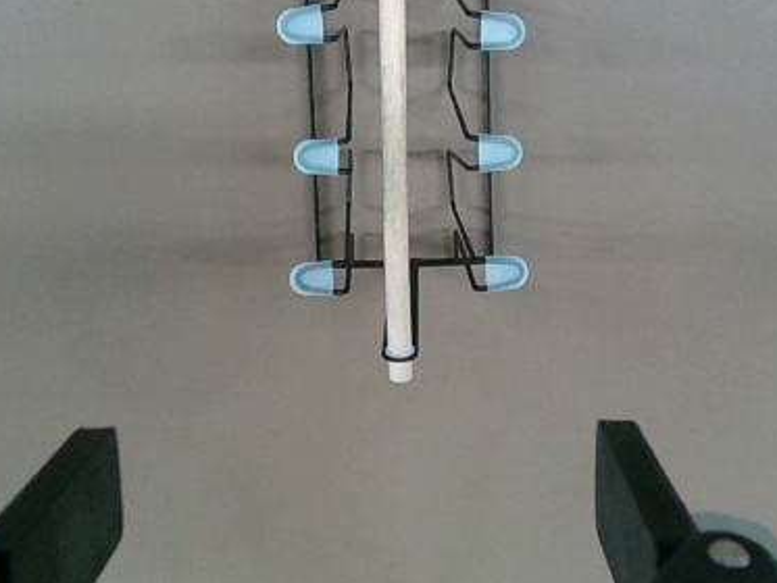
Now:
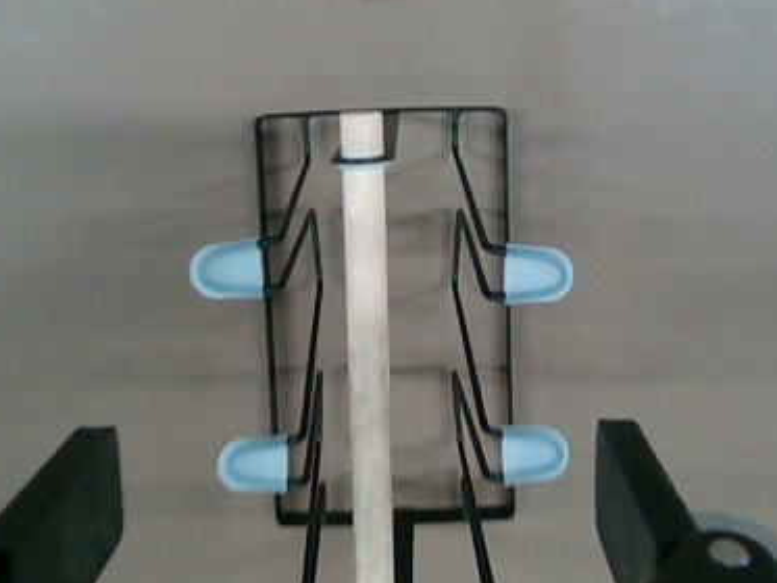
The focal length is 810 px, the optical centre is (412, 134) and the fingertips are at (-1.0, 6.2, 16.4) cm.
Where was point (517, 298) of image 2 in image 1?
[490, 47]
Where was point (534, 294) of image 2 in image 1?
[500, 44]
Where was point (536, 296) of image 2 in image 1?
[502, 45]
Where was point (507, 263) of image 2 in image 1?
[482, 26]
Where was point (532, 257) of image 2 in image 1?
[498, 20]
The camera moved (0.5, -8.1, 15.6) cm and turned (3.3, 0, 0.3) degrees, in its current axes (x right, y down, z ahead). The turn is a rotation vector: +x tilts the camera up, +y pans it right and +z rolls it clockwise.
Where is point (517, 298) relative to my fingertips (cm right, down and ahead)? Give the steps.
In image 1: (490, 47)
Lens distortion: small
With the camera's turn undone = (490, 47) rotated by (-3.3, 0, -0.3) degrees = (489, 94)
Shift in y = 94 - 298 = -204 px
Pixels from centre = 94 - 134 = -40 px
Depth = (focal length * move down - pixels from centre * move ahead) / shift = (810 * (-8.1) - (-40) * 15.6) / (-204) = (-6561 - (-624)) / (-204) = -5937 / (-204) = 29.1 cm
Right of the camera = (x - centre x) * depth / focal length = (517 - 412) * 29.1 / 810 = 3.8 cm
Down from the camera = (y - centre y) * depth / focal length = (298 - 134) * 29.1 / 810 = 5.9 cm
Offset = (right, down, depth) - fingertips = (3.8, 5.9, 29.1) - (-1.0, 6.2, 16.4) = (4.8, -0.3, 12.7) cm
Would the fingertips close on that exact spot? no
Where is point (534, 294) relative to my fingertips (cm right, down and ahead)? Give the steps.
In image 1: (500, 44)
Lens distortion: small
With the camera's turn undone = (500, 44) rotated by (-3.3, 0, -0.3) degrees = (499, 91)
Shift in y = 91 - 294 = -203 px
Pixels from centre = 91 - 134 = -43 px
Depth = (focal length * move down - pixels from centre * move ahead) / shift = (810 * (-8.1) - (-43) * 15.6) / (-203) = (-6561 - (-670.8)) / (-203) = -5890.2 / (-203) = 29.0 cm
Right of the camera = (x - centre x) * depth / focal length = (534 - 412) * 29.0 / 810 = 4.4 cm
Down from the camera = (y - centre y) * depth / focal length = (294 - 134) * 29.0 / 810 = 5.7 cm
Offset = (right, down, depth) - fingertips = (4.4, 5.7, 29.0) - (-1.0, 6.2, 16.4) = (5.4, -0.5, 12.6) cm
Would the fingertips close on that exact spot? no
